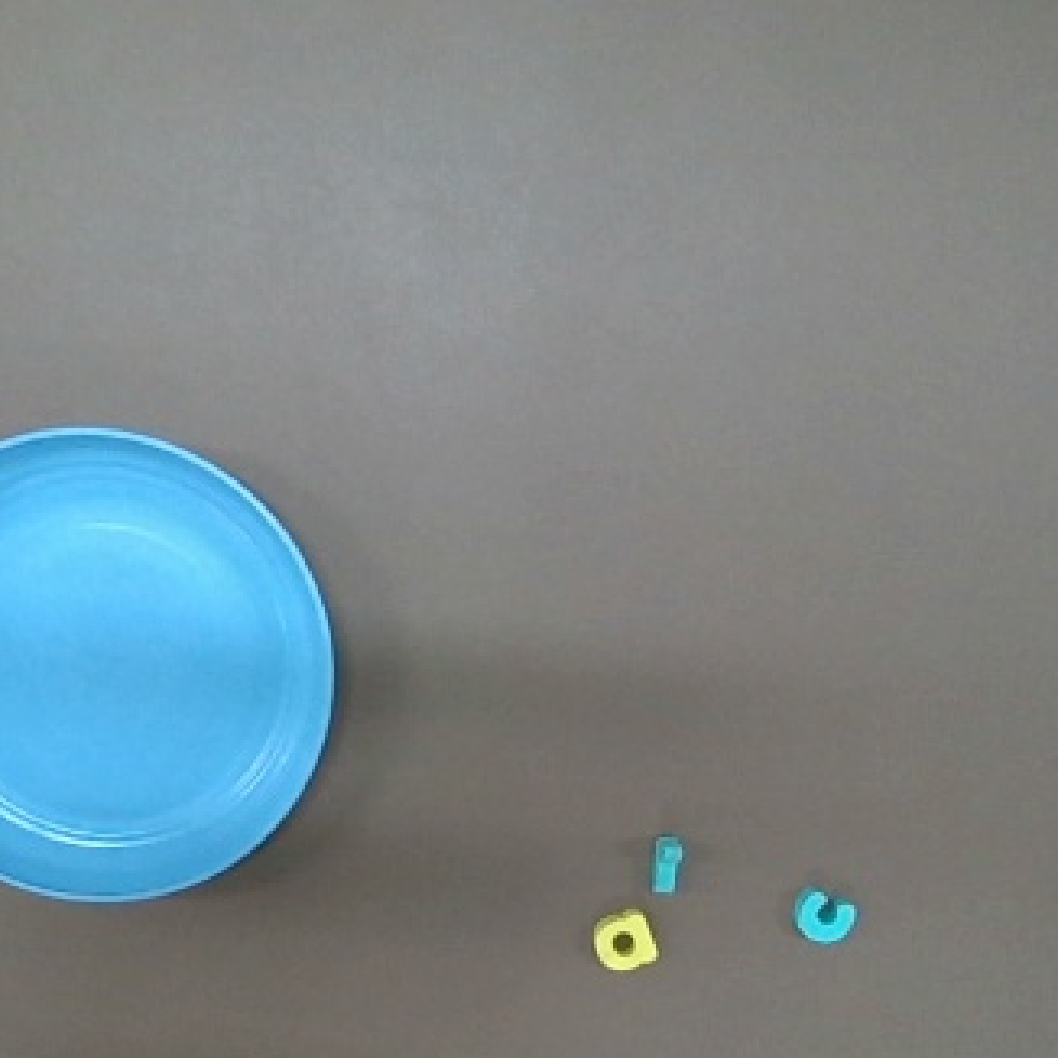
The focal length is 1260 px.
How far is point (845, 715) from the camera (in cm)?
54.2
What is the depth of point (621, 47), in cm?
49.1
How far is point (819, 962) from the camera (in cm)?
56.4
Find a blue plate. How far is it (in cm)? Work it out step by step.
Pixel: (92, 653)
Endpoints: (92, 430), (92, 900)
Size in the image = 900 − 430 = 470 px
True size ≈ 19.7 cm
Depth = focal length × true size / size in the image = 1260 × 19.7 / 470 = 52.8 cm
